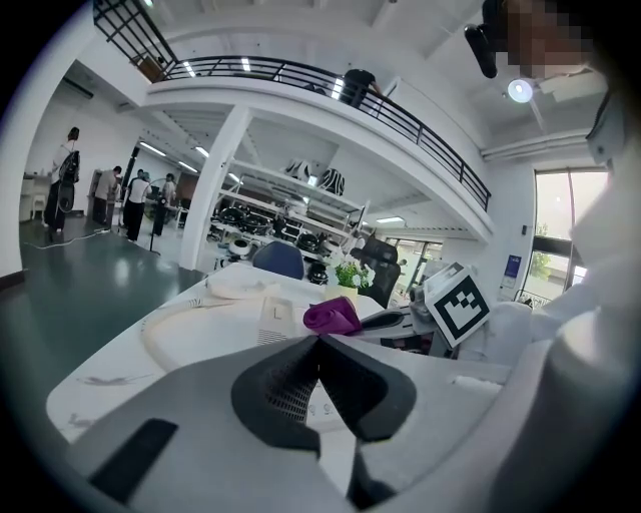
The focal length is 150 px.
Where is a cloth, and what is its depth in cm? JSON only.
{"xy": [335, 316], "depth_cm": 20.6}
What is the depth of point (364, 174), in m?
2.837
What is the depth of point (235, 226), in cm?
181.8
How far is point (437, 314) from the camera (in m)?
0.127
